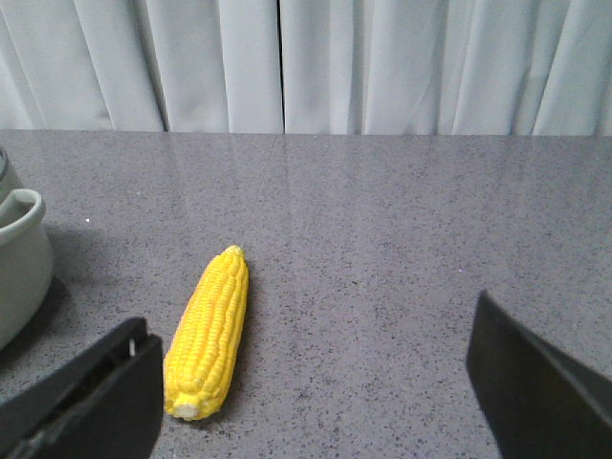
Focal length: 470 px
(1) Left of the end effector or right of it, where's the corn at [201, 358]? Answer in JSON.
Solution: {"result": "left"}
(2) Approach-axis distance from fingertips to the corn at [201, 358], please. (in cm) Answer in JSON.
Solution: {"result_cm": 17}
